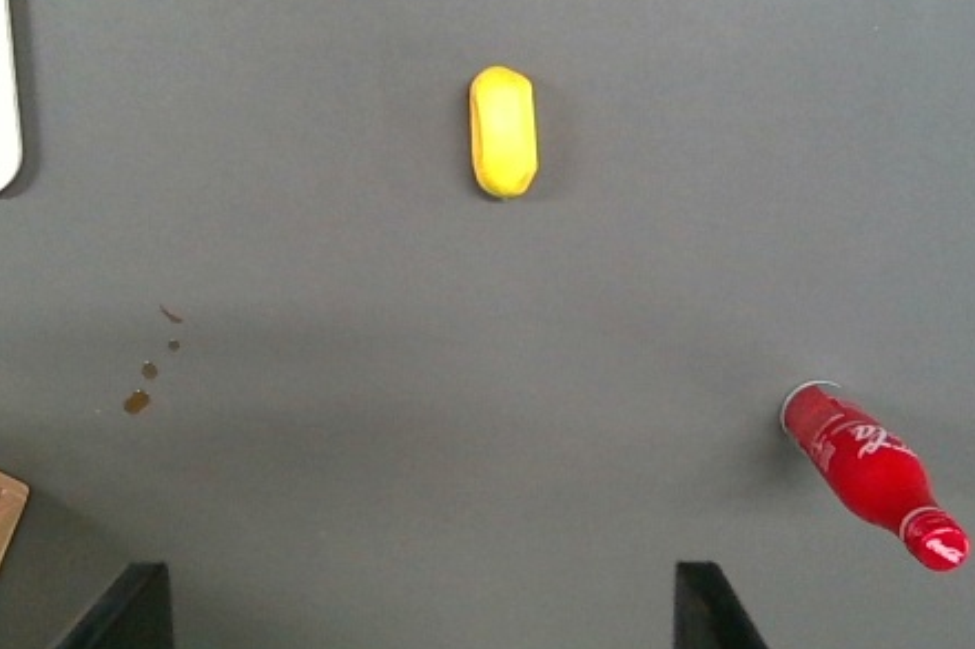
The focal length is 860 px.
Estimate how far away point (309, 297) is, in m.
0.605
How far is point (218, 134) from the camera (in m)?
0.579
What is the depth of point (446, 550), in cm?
64.9
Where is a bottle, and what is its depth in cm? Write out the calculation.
Pixel: (863, 461)
Endpoints: (848, 507), (908, 447)
Span in the image = √((908 - 848)² + (507 - 447)²) = 85 px
True span ≈ 5.0 cm
Distance = focal length · true span / span in the image = 860 · 5.0 / 85 = 50.6 cm
